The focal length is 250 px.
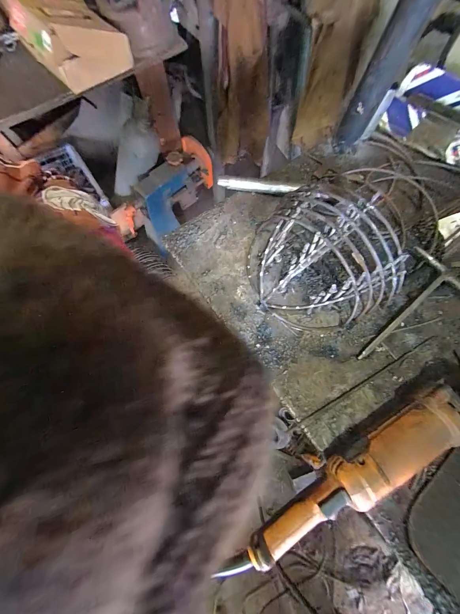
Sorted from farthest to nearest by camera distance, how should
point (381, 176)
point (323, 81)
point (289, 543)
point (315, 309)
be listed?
point (323, 81)
point (381, 176)
point (315, 309)
point (289, 543)

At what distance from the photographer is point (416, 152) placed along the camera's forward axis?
545 millimetres

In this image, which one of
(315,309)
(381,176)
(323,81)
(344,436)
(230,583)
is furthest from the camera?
(230,583)

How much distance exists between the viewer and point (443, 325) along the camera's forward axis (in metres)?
0.43

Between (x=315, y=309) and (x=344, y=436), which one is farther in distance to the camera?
(x=315, y=309)

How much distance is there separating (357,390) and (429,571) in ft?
0.69

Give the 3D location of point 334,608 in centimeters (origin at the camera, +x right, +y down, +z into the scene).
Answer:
(39.4, 113.4, 95.6)

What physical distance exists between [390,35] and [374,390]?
531mm

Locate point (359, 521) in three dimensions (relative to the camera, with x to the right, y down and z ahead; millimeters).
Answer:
(539, 891, 1056)

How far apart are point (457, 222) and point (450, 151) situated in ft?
0.57

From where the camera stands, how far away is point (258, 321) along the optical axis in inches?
16.32

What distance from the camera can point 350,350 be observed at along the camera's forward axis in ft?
1.34

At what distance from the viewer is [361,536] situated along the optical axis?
105.0 centimetres

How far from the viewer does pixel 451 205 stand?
473 mm

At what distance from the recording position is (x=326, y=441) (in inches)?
14.16

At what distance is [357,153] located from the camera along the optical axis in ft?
1.82

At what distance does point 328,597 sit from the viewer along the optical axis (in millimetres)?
971

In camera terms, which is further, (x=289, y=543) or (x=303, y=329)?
(x=303, y=329)

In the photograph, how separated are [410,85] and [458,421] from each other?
0.70m

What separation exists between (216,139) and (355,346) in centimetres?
118.5

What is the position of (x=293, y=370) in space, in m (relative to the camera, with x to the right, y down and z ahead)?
(0.099, 0.098, 0.395)

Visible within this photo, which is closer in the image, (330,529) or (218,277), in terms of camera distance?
(218,277)

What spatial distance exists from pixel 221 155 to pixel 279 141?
16.24 inches
